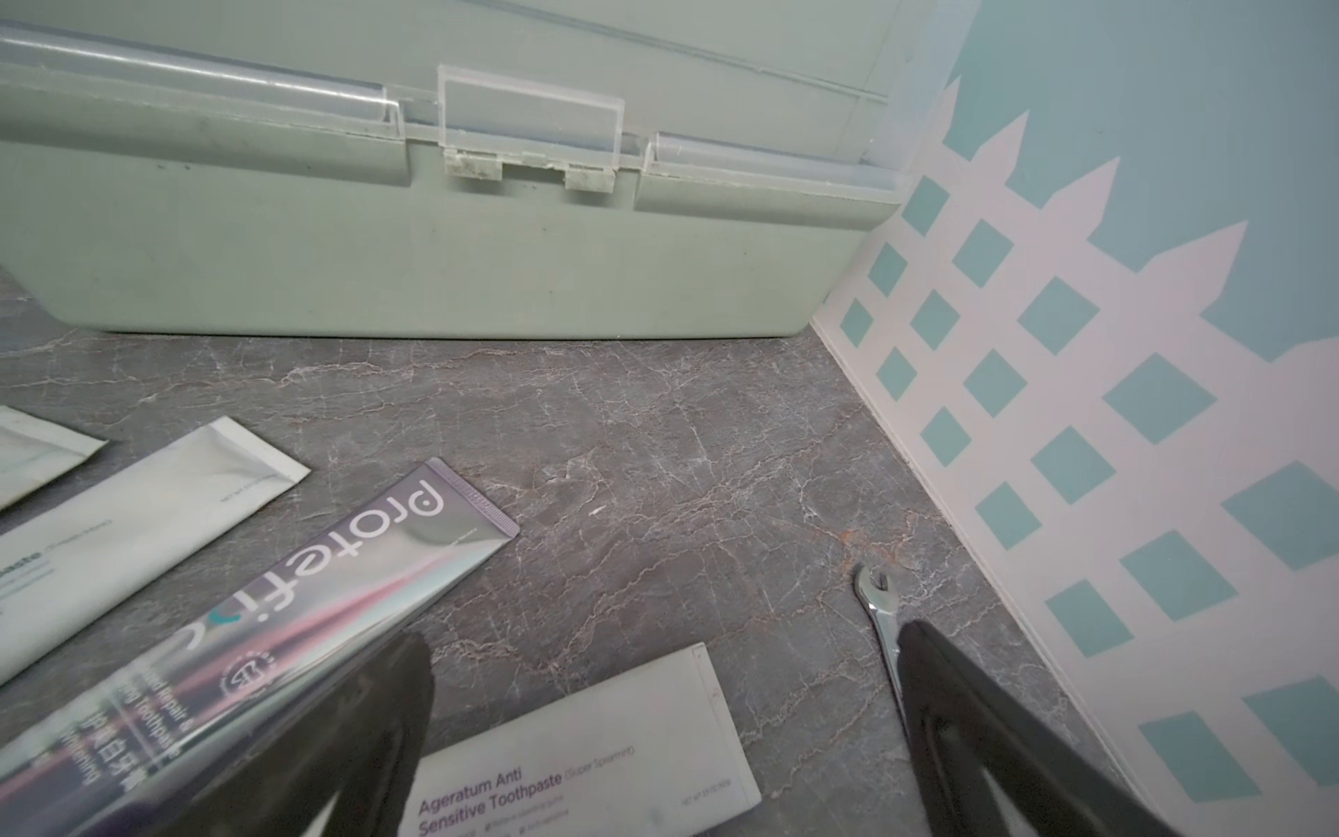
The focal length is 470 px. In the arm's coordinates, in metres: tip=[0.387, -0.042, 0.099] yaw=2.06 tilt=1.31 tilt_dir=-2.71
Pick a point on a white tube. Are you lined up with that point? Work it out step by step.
White tube: pixel (579, 752)
Spot straight below the gripper: (611, 774)
Error right in the picture ≈ -0.011 m
Error up in the picture ≈ 0.005 m
Picture right, in the arm's axes = (cos(yaw), sin(yaw)) = (cos(2.06), sin(2.06)) = (-0.470, 0.883)
Picture up, in the arm's axes = (-sin(yaw), cos(yaw)) = (-0.883, -0.470)
Move = error right × picture right + error up × picture up = -0.011 × (-0.470, 0.883) + 0.005 × (-0.883, -0.470) = (0.001, -0.012) m
Target = tip + move = (0.387, -0.042) + (0.001, -0.012) = (0.388, -0.054) m
Distance to move = √(0.001² + (-0.012)²) = 0.012 m
Lined up (within 0.02 m)? 0.012 < 0.02, so yes
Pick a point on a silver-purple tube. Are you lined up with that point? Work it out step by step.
Silver-purple tube: pixel (348, 579)
Spot straight below the gripper: (611, 774)
Error right in the picture ≈ -0.095 m
Error up in the picture ≈ 0.045 m
Picture right, in the arm's axes = (cos(yaw), sin(yaw)) = (cos(2.06), sin(2.06)) = (-0.470, 0.883)
Picture up, in the arm's axes = (-sin(yaw), cos(yaw)) = (-0.883, -0.470)
Move = error right × picture right + error up × picture up = -0.095 × (-0.470, 0.883) + 0.045 × (-0.883, -0.470) = (0.005, -0.105) m
Target = tip + move = (0.387, -0.042) + (0.005, -0.105) = (0.392, -0.147) m
Distance to move = √(0.005² + (-0.105)²) = 0.105 m
Lined up (within 0.02 m)? 0.105 ≥ 0.02, so no
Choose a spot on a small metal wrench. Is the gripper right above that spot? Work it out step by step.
Small metal wrench: pixel (872, 587)
Spot straight below the gripper: (611, 774)
Error right in the picture ≈ 0.126 m
Error up in the picture ≈ 0.083 m
Picture right, in the arm's axes = (cos(yaw), sin(yaw)) = (cos(2.06), sin(2.06)) = (-0.470, 0.883)
Picture up, in the arm's axes = (-sin(yaw), cos(yaw)) = (-0.883, -0.470)
Move = error right × picture right + error up × picture up = 0.126 × (-0.470, 0.883) + 0.083 × (-0.883, -0.470) = (-0.133, 0.072) m
Target = tip + move = (0.387, -0.042) + (-0.133, 0.072) = (0.254, 0.030) m
Distance to move = √((-0.133)² + 0.072²) = 0.151 m
Lined up (within 0.02 m)? 0.151 ≥ 0.02, so no
